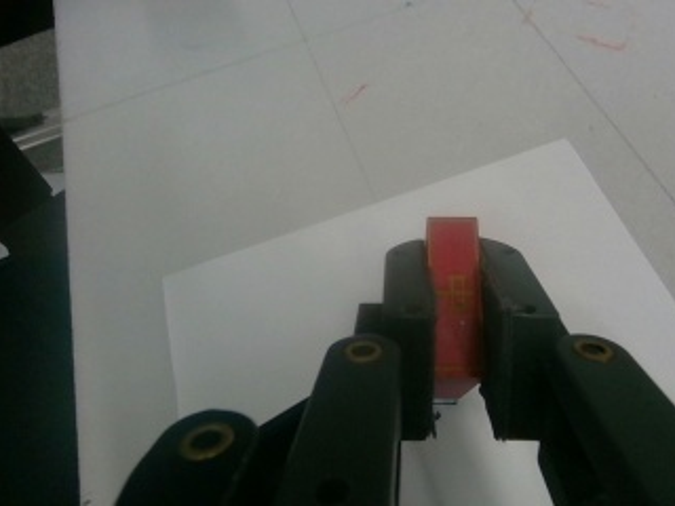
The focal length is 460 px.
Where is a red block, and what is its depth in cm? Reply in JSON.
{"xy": [454, 302], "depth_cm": 9.3}
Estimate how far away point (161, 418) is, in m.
0.133
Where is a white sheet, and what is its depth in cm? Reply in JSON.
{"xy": [279, 306], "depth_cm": 14.6}
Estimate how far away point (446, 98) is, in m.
0.179
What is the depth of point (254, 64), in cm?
19.4
